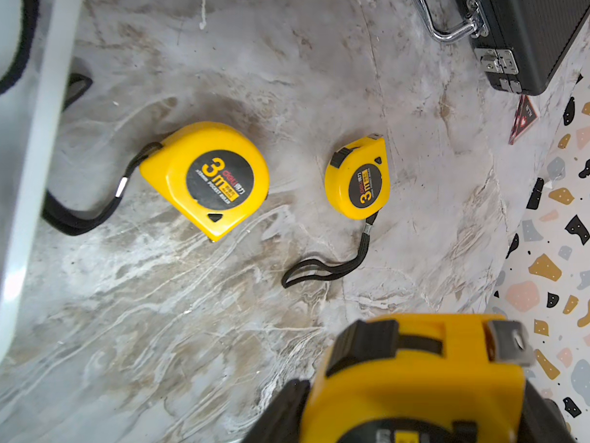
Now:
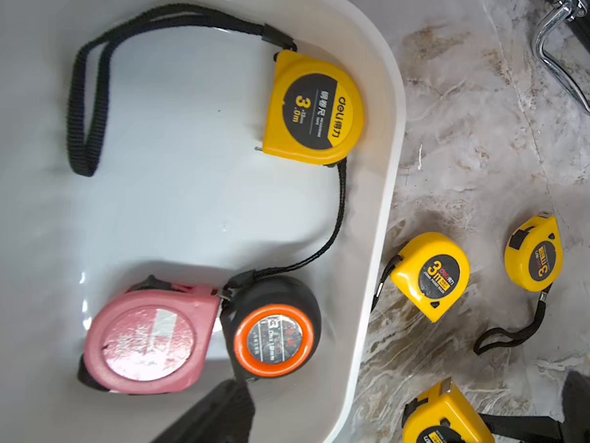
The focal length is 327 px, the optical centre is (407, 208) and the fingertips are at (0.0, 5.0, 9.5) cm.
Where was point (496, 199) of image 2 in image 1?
[319, 105]
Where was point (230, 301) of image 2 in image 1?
out of view
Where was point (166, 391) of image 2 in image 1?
out of view
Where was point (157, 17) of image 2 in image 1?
out of view
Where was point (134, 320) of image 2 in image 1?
out of view
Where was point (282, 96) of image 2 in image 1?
out of view
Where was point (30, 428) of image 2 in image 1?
out of view
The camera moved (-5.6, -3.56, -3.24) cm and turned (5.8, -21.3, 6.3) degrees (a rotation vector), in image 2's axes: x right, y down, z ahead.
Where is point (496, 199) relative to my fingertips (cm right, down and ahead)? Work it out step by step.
In image 1: (319, 105)
Lens distortion: small
With the camera's turn undone = (319, 105) rotated by (-5.8, 21.3, -6.3) degrees = (435, 147)
Disparity in x = 435 - 496 = -61 px
Pixels from centre = 435 - 407 = 28 px
Depth = (focal length · move right - pixels from centre · move ahead) / disparity = (327 · (-5.6) - 28 · (-3.24)) / (-61) = (-1831.2 - (-90.72)) / (-61) = -1740.48 / (-61) = 28.5 cm
Right of the camera = (x - centre x) · depth / focal length = (496 - 407) · 28.5 / 327 = 7.8 cm
Down from the camera = (y - centre y) · depth / focal length = (199 - 208) · 28.5 / 327 = -0.8 cm
From the fingertips = (right, down, depth) - fingertips = (7.8, -0.8, 28.5) - (0.0, 5.0, 9.5) = (7.8, -5.8, 19.0) cm
Would the fingertips close on that exact spot? no
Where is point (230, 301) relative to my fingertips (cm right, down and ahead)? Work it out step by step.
In image 1: out of view, so can't triangulate
Estimated depth ≈ 20.0 cm
Right of the camera ≈ -10.8 cm
Down from the camera ≈ 5.3 cm
From the fingertips = (right, down, depth) - fingertips = (-10.8, 5.3, 20.0) - (0.0, 5.0, 9.5) = (-10.8, 0.3, 10.5) cm
Would the fingertips close on that exact spot? no
